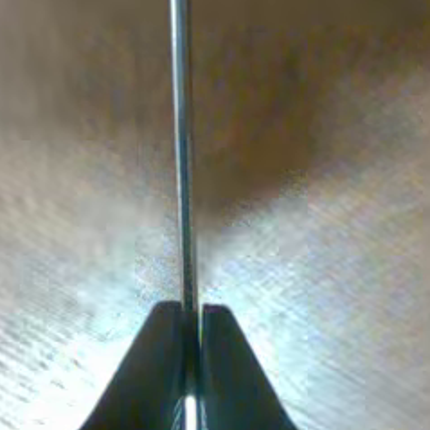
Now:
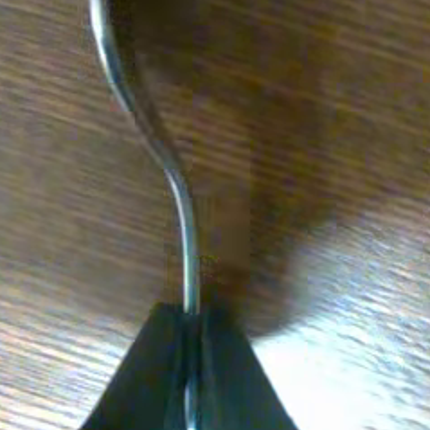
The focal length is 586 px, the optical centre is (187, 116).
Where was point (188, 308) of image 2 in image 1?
on the gripper
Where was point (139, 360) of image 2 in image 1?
on the gripper
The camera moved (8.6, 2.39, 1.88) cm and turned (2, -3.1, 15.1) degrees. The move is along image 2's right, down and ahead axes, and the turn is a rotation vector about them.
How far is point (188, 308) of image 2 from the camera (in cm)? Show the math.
Same point in image 1: it moves with the camera, so can't triangulate
Depth by eye ≈ 9.8 cm
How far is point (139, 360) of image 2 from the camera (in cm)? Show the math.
Same point in image 1: it moves with the camera, so can't triangulate
Depth by eye ≈ 7.2 cm
